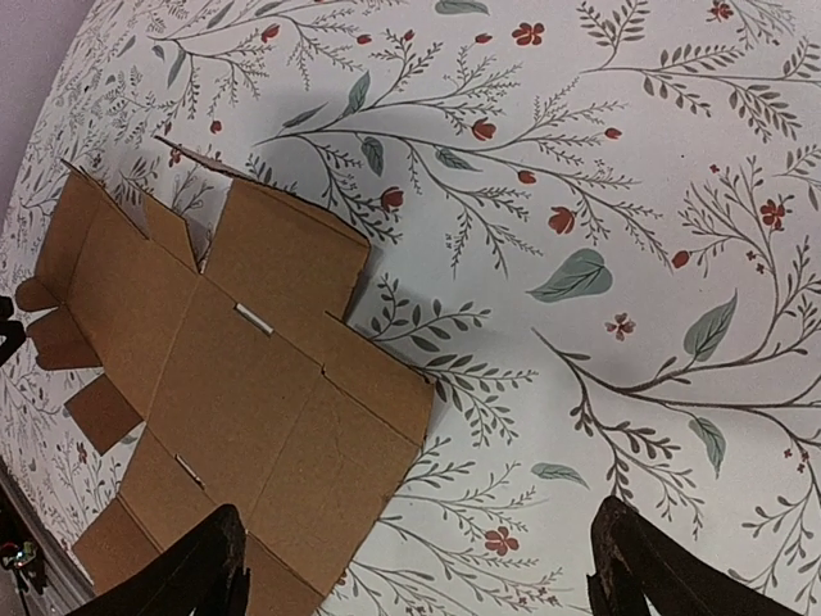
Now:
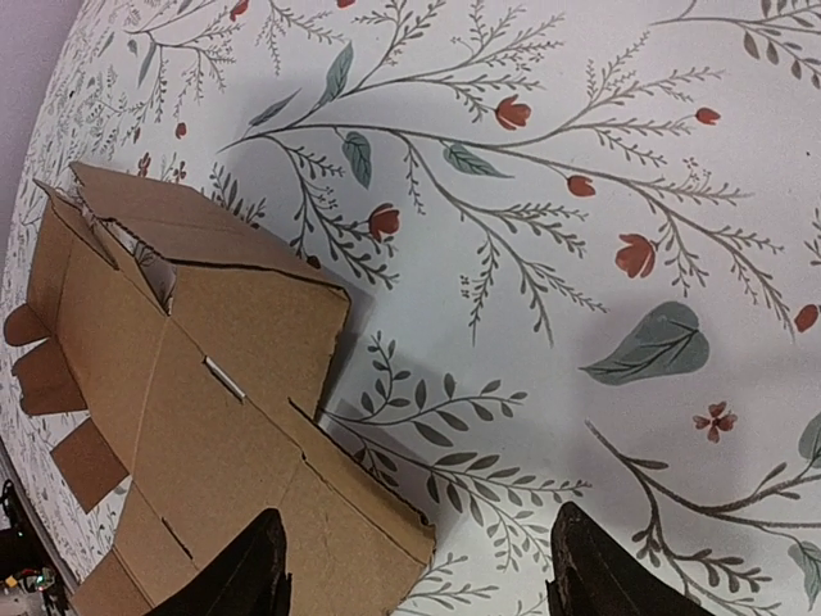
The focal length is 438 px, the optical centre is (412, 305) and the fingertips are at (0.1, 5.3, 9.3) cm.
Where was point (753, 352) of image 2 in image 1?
[643, 280]
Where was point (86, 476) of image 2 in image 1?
[102, 423]
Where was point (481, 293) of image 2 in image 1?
[459, 245]
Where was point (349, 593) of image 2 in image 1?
[355, 486]
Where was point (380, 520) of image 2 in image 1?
[386, 411]
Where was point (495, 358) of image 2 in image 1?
[469, 287]
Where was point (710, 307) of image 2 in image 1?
[611, 252]
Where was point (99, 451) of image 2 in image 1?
[114, 400]
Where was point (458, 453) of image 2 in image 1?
[443, 356]
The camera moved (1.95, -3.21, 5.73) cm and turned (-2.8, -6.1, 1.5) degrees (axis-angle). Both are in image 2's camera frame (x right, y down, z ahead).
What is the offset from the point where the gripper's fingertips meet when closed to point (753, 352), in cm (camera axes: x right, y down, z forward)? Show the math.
Match in image 1: (643, 280)
Lens distortion: too large to triangulate
Depth by eye: about 8.9 cm
Right of the camera: about 8.9 cm
Down from the camera: about 1.2 cm
From the fingertips = (right, down, depth) - fingertips = (8.9, 1.2, 8.9) - (0.1, 5.3, 9.3) = (8.8, -4.1, -0.4) cm
Between the fingers? no
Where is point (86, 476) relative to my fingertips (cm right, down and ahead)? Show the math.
Match in image 1: (102, 423)
Lens distortion: too large to triangulate
Depth by eye: about 20.0 cm
Right of the camera: about -19.8 cm
Down from the camera: about 10.4 cm
From the fingertips = (right, down, depth) - fingertips = (-19.8, 10.4, 20.0) - (0.1, 5.3, 9.3) = (-19.9, 5.1, 10.7) cm
Between the fingers? no
